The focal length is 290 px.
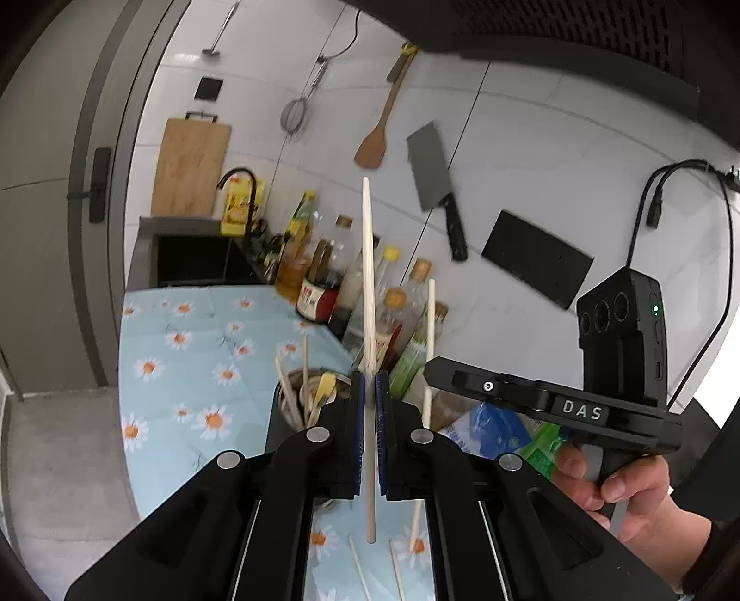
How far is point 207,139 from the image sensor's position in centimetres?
75.6

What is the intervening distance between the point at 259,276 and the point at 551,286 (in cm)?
73.4

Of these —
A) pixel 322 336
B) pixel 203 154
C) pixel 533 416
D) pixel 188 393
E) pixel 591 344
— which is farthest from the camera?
pixel 203 154

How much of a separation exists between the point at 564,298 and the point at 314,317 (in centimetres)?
52.0

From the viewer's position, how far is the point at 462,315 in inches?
19.24

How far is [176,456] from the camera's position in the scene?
0.895 ft

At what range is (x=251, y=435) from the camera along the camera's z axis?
0.358 m

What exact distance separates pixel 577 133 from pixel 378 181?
1.456ft

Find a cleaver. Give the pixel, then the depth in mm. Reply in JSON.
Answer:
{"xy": [434, 184], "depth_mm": 491}

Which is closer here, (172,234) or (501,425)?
(501,425)

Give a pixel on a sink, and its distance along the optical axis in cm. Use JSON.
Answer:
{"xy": [194, 258], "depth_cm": 90.9}

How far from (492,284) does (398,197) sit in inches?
10.98

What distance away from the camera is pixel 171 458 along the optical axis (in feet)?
0.874

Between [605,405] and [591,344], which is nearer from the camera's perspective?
[605,405]

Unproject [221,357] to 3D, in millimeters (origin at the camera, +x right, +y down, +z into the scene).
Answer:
(-276, 87, 467)

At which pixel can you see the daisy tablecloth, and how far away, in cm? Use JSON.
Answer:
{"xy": [184, 351], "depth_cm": 43.7}

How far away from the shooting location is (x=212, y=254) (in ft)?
3.128

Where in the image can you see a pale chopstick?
(367, 277)

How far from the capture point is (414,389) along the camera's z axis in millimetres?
483

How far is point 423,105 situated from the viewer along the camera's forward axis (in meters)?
0.496

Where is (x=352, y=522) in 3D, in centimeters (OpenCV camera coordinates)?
(-2.6, 27.4, 29.3)
